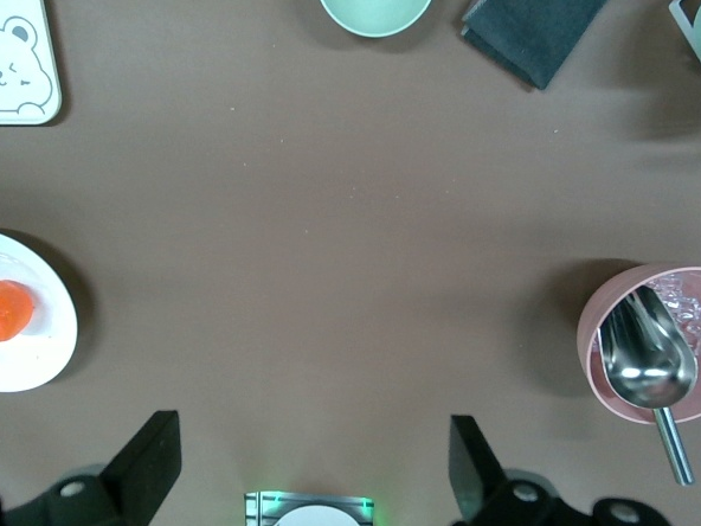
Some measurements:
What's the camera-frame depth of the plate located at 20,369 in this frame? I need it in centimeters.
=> 60.2 cm
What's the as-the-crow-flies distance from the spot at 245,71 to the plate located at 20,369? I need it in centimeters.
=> 48.7 cm
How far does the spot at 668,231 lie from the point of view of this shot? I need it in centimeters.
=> 56.8 cm
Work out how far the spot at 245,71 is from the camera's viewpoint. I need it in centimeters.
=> 51.1 cm
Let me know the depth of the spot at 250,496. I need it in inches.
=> 27.5 in
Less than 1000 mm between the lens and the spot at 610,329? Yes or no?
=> yes
